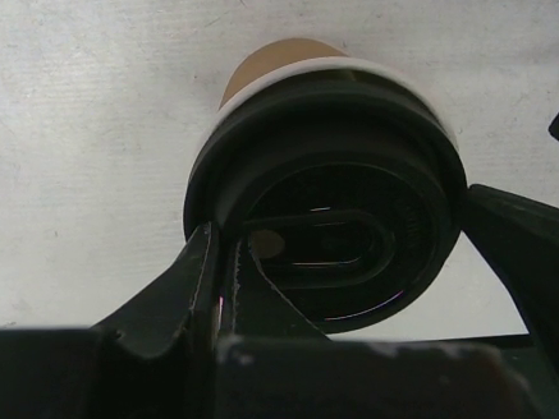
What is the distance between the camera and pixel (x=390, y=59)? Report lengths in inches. Approx. 9in
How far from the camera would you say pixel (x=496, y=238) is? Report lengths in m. Approx. 0.14m
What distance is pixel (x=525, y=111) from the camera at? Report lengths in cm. Approx. 26cm
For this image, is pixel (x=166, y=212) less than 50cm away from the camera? Yep
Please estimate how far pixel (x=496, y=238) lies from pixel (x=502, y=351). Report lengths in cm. Approx. 25cm
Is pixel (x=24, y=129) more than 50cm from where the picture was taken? Nope
